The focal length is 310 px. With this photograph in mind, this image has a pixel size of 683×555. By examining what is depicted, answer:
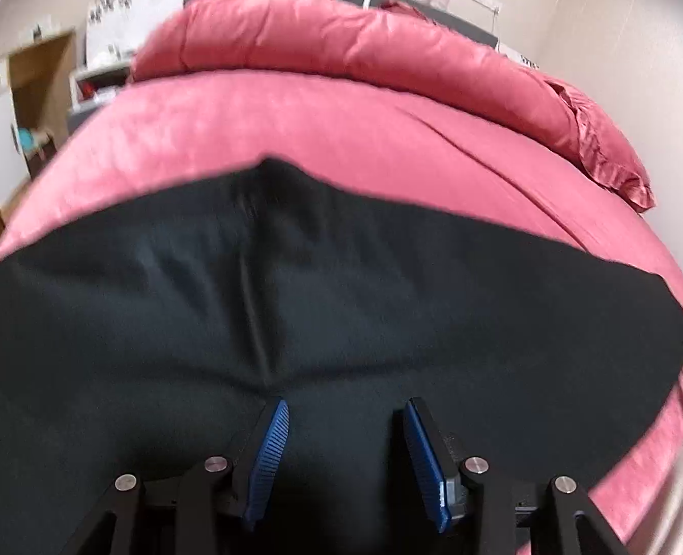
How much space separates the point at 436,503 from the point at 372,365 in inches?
2.76

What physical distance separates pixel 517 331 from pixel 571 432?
0.066 m

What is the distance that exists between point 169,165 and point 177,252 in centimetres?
12.9

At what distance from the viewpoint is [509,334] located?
0.149 meters

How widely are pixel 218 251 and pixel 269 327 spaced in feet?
0.186

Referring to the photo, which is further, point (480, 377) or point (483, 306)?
point (483, 306)

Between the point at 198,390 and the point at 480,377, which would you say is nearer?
the point at 198,390

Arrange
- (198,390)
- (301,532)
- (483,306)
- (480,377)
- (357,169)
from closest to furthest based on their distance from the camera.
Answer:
(301,532) → (198,390) → (480,377) → (483,306) → (357,169)

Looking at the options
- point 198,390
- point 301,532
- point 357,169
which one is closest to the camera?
point 301,532

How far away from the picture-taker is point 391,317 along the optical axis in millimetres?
142

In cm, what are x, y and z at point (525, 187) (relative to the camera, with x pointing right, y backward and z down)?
(25.1, -36.6, -13.2)

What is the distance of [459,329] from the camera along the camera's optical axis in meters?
0.145

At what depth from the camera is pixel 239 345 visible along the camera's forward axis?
0.401 ft

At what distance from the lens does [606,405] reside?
13.0 cm

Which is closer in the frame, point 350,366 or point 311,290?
point 350,366

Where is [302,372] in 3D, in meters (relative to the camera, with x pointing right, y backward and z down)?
(-0.016, -0.119, 0.037)

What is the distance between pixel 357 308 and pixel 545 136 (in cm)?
88.0

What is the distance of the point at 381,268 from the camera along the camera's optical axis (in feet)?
0.517

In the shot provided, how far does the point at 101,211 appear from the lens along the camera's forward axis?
0.539ft

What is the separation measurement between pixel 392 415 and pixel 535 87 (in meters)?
0.918

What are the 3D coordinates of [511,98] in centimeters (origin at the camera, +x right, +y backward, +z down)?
(40.9, -59.8, -46.0)

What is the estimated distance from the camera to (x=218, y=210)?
0.171 meters

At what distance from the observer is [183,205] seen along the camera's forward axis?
173 mm
